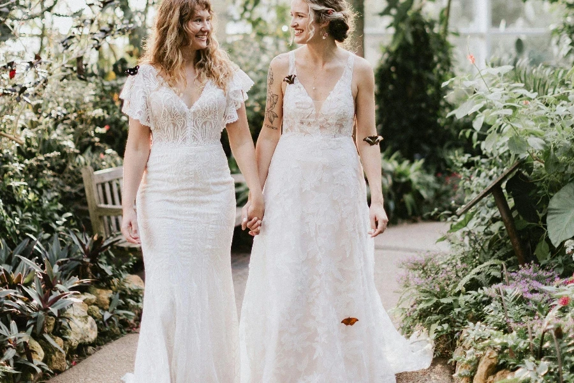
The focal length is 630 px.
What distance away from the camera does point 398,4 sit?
7941 mm

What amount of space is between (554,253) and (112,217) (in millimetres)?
3621

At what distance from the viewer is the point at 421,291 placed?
389 centimetres

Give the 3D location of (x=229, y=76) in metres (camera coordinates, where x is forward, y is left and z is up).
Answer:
(3.06, 0.28, 0.56)

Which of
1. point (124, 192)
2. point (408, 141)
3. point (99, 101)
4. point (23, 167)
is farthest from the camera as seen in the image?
point (408, 141)

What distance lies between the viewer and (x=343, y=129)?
3.13 metres

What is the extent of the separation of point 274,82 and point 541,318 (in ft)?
5.57

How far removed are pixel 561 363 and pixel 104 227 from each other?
13.5ft

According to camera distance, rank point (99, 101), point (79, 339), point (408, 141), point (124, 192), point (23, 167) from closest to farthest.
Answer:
point (124, 192) → point (79, 339) → point (23, 167) → point (99, 101) → point (408, 141)

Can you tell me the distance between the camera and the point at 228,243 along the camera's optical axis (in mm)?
3051

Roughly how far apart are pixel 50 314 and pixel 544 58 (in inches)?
362

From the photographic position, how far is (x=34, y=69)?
4211 millimetres

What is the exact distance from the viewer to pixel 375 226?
3.14 meters

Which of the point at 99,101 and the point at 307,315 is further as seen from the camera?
the point at 99,101

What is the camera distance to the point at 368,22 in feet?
36.0

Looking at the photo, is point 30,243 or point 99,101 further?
point 99,101

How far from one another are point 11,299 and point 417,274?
2.52 metres

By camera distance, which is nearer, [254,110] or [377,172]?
[377,172]

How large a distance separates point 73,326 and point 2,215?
1.00 m

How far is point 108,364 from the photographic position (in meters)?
3.91

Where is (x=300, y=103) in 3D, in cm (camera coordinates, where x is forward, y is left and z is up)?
(306, -6, 43)

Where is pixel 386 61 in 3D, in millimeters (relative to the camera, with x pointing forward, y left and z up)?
(9305, -1465, 1906)

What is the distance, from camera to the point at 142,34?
733cm
